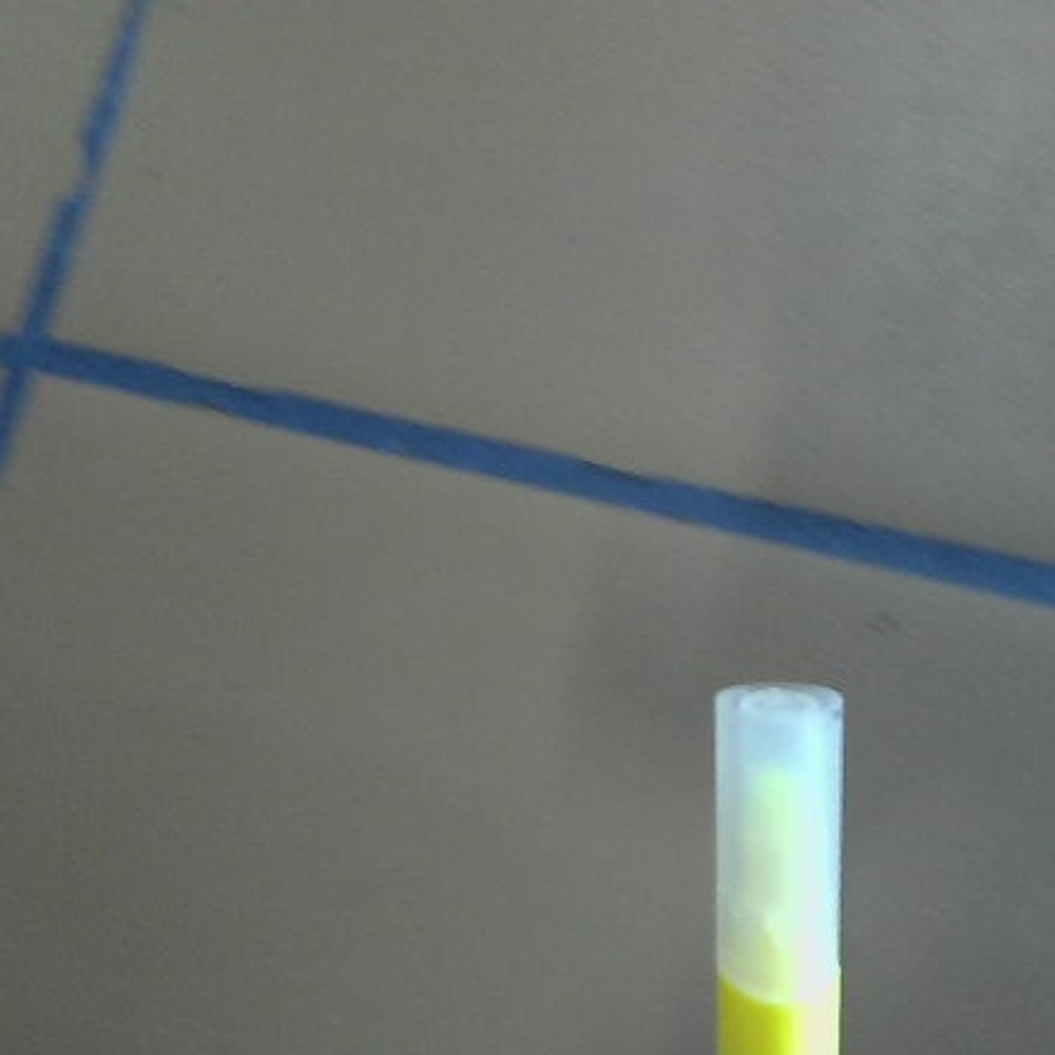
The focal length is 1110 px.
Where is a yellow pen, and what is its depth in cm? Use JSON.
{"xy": [775, 964], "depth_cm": 13.1}
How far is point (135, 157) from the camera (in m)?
0.315
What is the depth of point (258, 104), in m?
0.313
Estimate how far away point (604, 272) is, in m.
0.291
